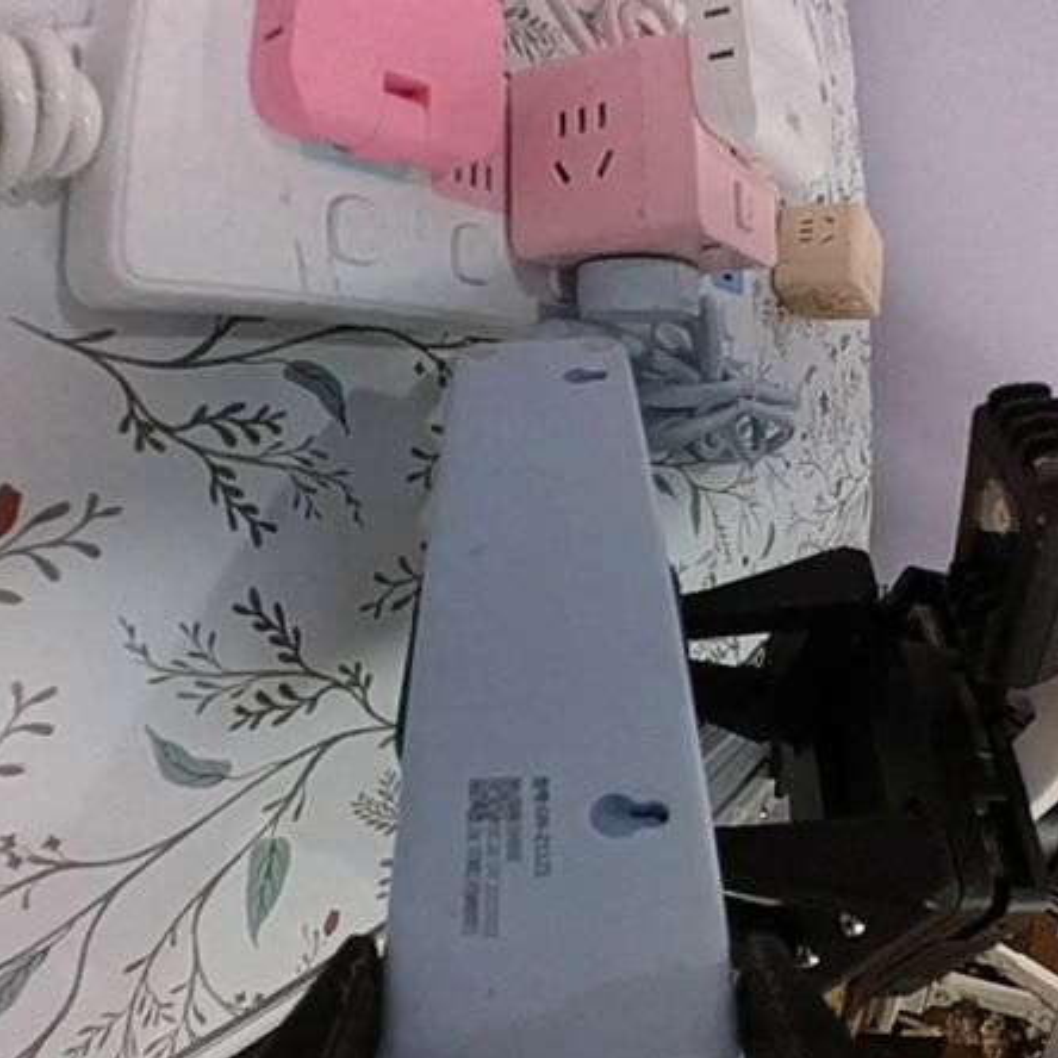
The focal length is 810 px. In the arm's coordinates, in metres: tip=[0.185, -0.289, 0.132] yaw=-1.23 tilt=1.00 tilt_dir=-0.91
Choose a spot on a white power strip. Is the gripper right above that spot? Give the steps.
White power strip: pixel (208, 213)
Spot straight below the gripper: (98, 735)
Gap right in the picture ≈ 0.019 m
Gap up in the picture ≈ 0.112 m
Picture right, in the arm's axes = (cos(yaw), sin(yaw)) = (cos(-1.23), sin(-1.23)) = (0.334, -0.942)
Picture up, in the arm's axes = (-sin(yaw), cos(yaw)) = (0.942, 0.334)
Move = gap right * picture right + gap up * picture up = 0.019 * (0.334, -0.942) + 0.112 * (0.942, 0.334) = (0.112, 0.020) m
Target = tip + move = (0.185, -0.289) + (0.112, 0.020) = (0.297, -0.269) m
Distance to move = sqrt(0.112^2 + 0.020^2) = 0.114 m
Lined up (within 0.02 m)? 0.114 >= 0.02, so no
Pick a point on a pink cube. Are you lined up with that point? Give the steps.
Pink cube: pixel (620, 172)
Spot straight below the gripper: (98, 735)
Gap right in the picture ≈ 0.113 m
Gap up in the picture ≈ 0.134 m
Picture right, in the arm's axes = (cos(yaw), sin(yaw)) = (cos(-1.23), sin(-1.23)) = (0.334, -0.942)
Picture up, in the arm's axes = (-sin(yaw), cos(yaw)) = (0.942, 0.334)
Move = gap right * picture right + gap up * picture up = 0.113 * (0.334, -0.942) + 0.134 * (0.942, 0.334) = (0.164, -0.062) m
Target = tip + move = (0.185, -0.289) + (0.164, -0.062) = (0.349, -0.351) m
Distance to move = sqrt(0.164^2 + (-0.062)^2) = 0.175 m
Lined up (within 0.02 m)? 0.175 >= 0.02, so no
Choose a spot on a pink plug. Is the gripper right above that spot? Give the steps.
Pink plug: pixel (399, 82)
Spot straight below the gripper: (98, 735)
Gap right in the picture ≈ 0.058 m
Gap up in the picture ≈ 0.148 m
Picture right, in the arm's axes = (cos(yaw), sin(yaw)) = (cos(-1.23), sin(-1.23)) = (0.334, -0.942)
Picture up, in the arm's axes = (-sin(yaw), cos(yaw)) = (0.942, 0.334)
Move = gap right * picture right + gap up * picture up = 0.058 * (0.334, -0.942) + 0.148 * (0.942, 0.334) = (0.159, -0.005) m
Target = tip + move = (0.185, -0.289) + (0.159, -0.005) = (0.344, -0.294) m
Distance to move = sqrt(0.159^2 + (-0.005)^2) = 0.159 m
Lined up (within 0.02 m)? 0.159 >= 0.02, so no
